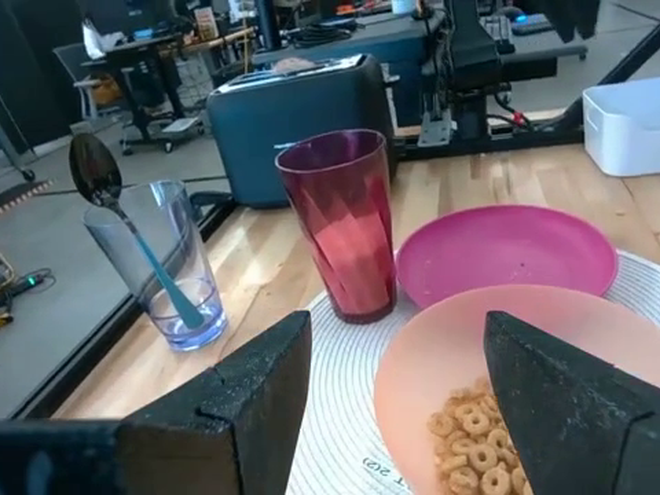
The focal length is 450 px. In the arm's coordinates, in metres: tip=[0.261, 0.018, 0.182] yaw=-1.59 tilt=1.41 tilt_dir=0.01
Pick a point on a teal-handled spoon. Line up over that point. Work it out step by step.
Teal-handled spoon: pixel (135, 234)
Going straight down, the gripper lands: below the picture
Offset right in the picture ~ -0.206 m
Offset up in the picture ~ 0.235 m
Picture right, in the arm's axes = (cos(yaw), sin(yaw)) = (cos(-1.59), sin(-1.59)) = (-0.019, -1.000)
Picture up, in the arm's axes = (-sin(yaw), cos(yaw)) = (1.000, -0.019)
Move = offset right * picture right + offset up * picture up = -0.206 * (-0.019, -1.000) + 0.235 * (1.000, -0.019) = (0.239, 0.202) m
Target = tip + move = (0.261, 0.018) + (0.239, 0.202) = (0.500, 0.220) m
Distance to move = sqrt(0.239**2 + 0.202**2) = 0.313 m
Lined up to begin with (within 0.02 m)? 0.313 >= 0.02, so no
